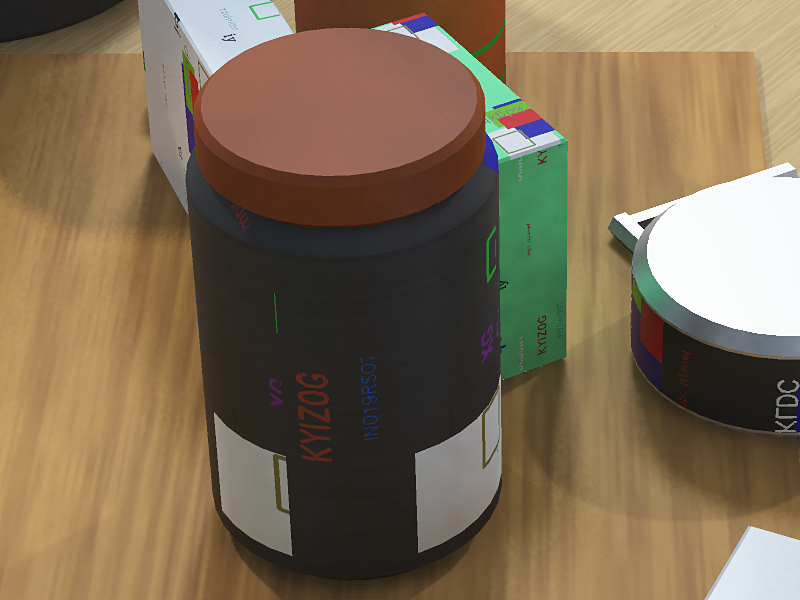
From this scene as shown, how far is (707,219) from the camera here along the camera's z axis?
830mm

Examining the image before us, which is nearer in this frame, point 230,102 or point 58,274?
point 230,102

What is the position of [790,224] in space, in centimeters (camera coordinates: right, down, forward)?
(11.1, -2.1, 82.6)

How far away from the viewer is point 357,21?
2.883 feet

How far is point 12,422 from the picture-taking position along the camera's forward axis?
820 millimetres

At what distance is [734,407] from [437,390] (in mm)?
109

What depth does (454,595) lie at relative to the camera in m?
0.756

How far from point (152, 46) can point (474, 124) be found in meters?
0.213

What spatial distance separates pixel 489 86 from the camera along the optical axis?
81.4 cm

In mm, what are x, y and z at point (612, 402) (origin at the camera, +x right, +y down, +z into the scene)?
(60, 29, 820)

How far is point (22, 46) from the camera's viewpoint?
3.248 feet

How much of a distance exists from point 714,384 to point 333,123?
153 mm

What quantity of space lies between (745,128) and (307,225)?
27.5 cm

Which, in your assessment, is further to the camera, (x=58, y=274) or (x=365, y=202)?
(x=58, y=274)

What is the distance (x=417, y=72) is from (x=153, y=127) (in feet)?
0.699

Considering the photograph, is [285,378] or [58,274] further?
[58,274]

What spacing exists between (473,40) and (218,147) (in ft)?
0.680

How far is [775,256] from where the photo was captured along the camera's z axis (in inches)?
32.05

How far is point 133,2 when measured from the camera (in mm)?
1012

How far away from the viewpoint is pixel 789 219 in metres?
0.829

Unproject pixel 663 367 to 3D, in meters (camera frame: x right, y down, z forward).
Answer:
(0.073, 0.019, 0.809)
